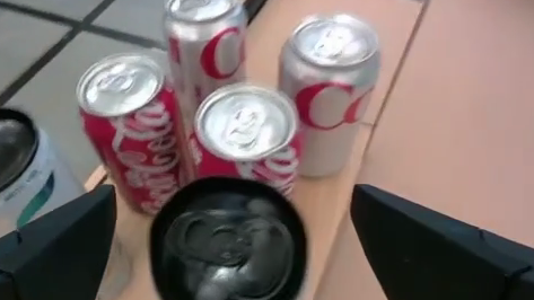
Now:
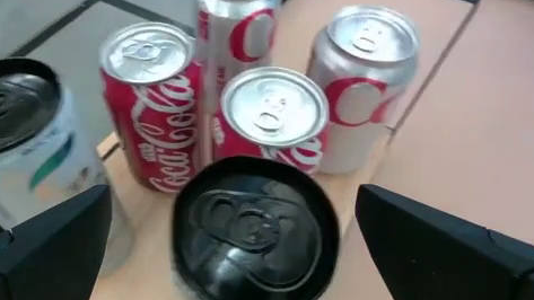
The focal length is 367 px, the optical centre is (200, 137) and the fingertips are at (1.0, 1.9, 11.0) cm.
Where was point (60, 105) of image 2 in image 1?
[37, 148]
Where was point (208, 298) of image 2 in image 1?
out of view
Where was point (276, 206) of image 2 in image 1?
[247, 221]
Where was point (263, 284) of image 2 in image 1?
[241, 297]
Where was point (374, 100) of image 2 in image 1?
[344, 102]
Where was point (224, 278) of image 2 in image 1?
[204, 295]
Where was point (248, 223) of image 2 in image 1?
[222, 239]
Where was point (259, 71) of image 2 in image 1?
[226, 90]
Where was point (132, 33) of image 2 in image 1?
[104, 67]
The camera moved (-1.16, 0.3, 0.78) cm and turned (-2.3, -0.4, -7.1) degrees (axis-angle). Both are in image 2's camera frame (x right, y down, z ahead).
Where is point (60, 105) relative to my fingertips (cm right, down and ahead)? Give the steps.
In image 1: (37, 148)
Lens distortion: small
Corrected for the turn = (37, 148) rotated by (2.3, 0.4, 7.1) degrees = (41, 113)
Disparity in x = 41 - 60 = -19 px
Pixels from centre = 41 - 200 = -159 px
Depth = (focal length * move right - pixels from centre * move ahead) / disparity = (367 * (-1.16) - (-159) * 0.78) / (-19) = (-425.72 - (-124.02)) / (-19) = -301.7 / (-19) = 15.9 cm
Right of the camera = (x - centre x) * depth / focal length = (60 - 200) * 15.9 / 367 = -6.1 cm
Down from the camera = (y - centre y) * depth / focal length = (105 - 137) * 15.9 / 367 = -1.4 cm
Offset = (right, down, depth) - fingertips = (-6.1, -1.4, 15.9) - (1.0, 1.9, 11.0) = (-7.1, -3.3, 4.9) cm
Between the fingers? no
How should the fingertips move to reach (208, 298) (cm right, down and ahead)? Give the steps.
In image 1: out of view, so can't triangulate
Depth ≈ 10.7 cm
Right of the camera = (x - centre x) * depth / focal length = (208 - 200) * 10.7 / 367 = 0.2 cm
Down from the camera = (y - centre y) * depth / focal length = (298 - 137) * 10.7 / 367 = 4.7 cm
Offset = (right, down, depth) - fingertips = (0.2, 4.7, 10.7) - (1.0, 1.9, 11.0) = (-0.8, 2.8, -0.3) cm
Between the fingers? no
